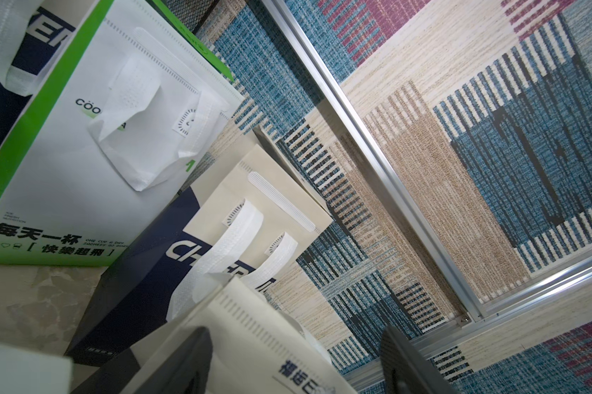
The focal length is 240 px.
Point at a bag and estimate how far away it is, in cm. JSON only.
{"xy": [225, 213], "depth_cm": 20.4}
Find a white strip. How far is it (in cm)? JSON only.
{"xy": [255, 179], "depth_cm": 20.4}
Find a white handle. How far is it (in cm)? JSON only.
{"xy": [225, 252], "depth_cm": 18.8}
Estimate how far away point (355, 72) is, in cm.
44.7
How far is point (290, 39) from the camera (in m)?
0.41
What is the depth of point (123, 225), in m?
0.27
